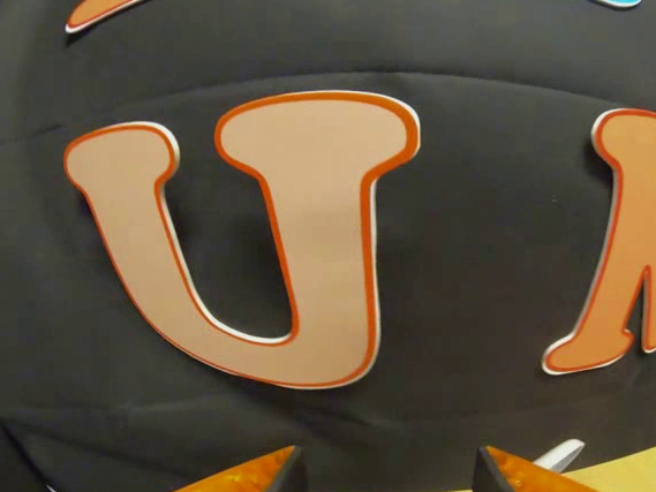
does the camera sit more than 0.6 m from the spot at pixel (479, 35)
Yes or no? No.
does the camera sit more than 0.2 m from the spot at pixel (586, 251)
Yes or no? Yes.
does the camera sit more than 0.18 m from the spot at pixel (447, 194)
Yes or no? Yes.
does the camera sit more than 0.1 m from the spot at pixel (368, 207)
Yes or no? Yes.
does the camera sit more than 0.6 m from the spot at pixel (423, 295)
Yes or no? No.
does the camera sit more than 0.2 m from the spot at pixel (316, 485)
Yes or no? Yes.
